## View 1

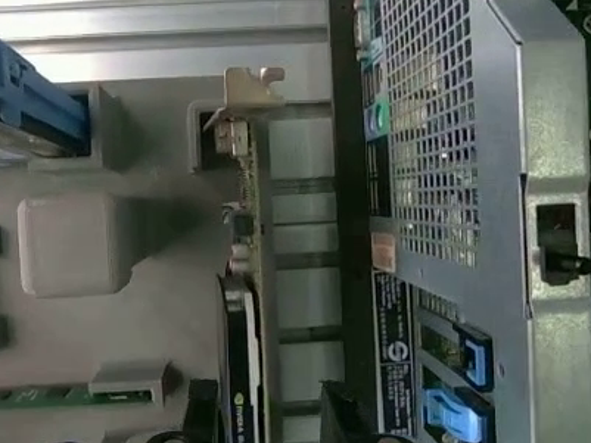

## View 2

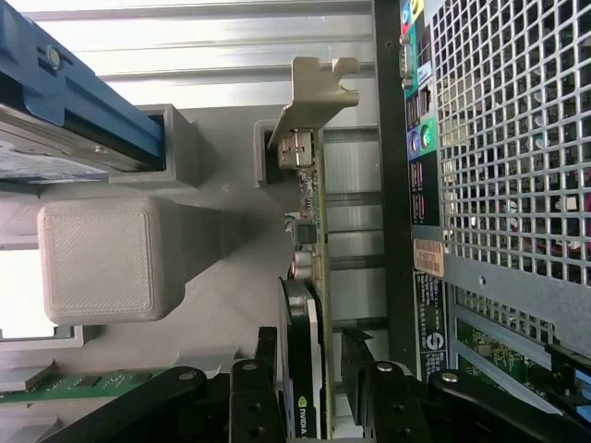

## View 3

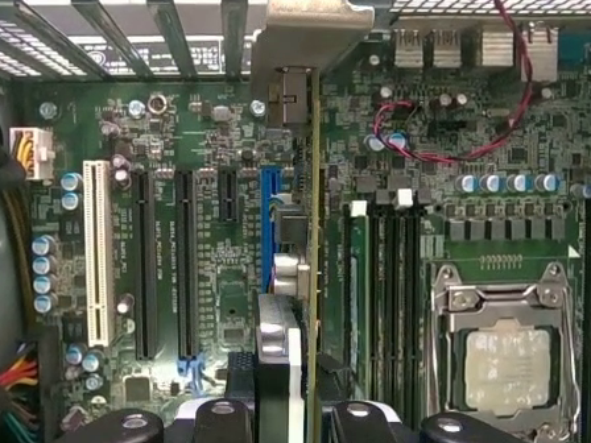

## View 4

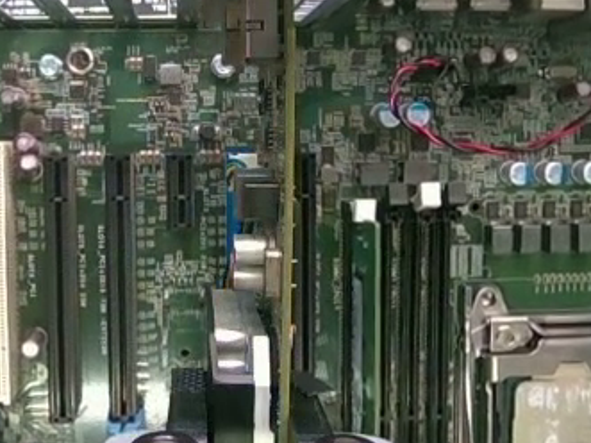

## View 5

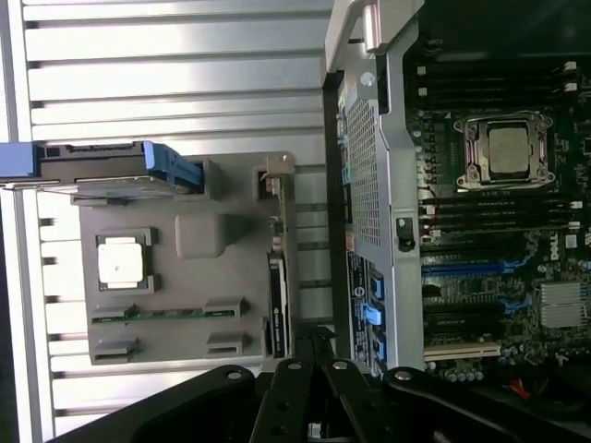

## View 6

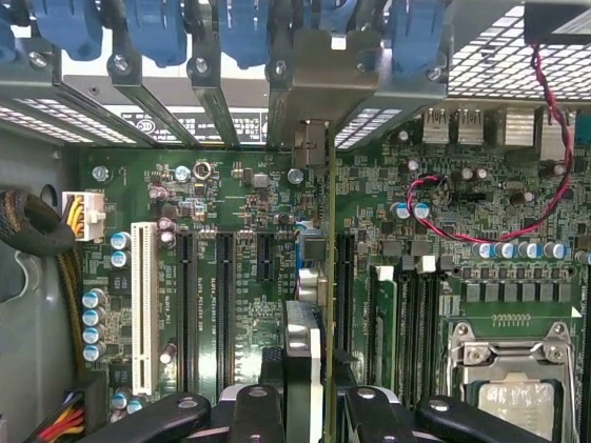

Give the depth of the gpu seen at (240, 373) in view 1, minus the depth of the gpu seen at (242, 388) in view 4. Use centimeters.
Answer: 9.7 cm
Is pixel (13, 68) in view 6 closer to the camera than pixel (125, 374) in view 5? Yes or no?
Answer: Yes
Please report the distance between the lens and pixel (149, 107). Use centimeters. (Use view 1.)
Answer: ~29.5 cm
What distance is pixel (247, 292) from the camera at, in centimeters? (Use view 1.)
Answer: ~23.0 cm
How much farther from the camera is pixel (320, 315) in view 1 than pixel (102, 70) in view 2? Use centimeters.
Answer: 9.2 cm
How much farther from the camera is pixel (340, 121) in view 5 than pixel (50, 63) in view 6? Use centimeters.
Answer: 24.3 cm
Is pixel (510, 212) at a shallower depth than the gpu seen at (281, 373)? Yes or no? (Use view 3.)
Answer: No
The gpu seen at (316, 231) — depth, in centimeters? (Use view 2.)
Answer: ~14.7 cm
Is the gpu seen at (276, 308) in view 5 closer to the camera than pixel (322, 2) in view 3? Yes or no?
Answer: No
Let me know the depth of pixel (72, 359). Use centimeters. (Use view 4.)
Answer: ~23.8 cm
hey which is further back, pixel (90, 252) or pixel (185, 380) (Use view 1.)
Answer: Pixel (185, 380)
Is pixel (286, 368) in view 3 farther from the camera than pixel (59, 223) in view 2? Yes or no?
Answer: Yes
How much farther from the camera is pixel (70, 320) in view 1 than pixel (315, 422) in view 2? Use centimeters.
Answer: 14.3 cm
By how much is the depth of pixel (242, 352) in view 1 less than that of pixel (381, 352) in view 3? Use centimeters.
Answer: 3.7 cm
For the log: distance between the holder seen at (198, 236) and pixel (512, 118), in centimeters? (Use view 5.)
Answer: ~32.9 cm
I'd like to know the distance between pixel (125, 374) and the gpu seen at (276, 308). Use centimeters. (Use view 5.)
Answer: ~20.2 cm
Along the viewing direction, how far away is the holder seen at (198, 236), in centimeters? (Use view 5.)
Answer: ~23.2 cm
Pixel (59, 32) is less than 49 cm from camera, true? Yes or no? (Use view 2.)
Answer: Yes
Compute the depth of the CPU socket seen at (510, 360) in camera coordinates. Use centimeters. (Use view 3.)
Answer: ~26.6 cm
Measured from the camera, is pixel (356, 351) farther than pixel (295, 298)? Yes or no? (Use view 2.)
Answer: No
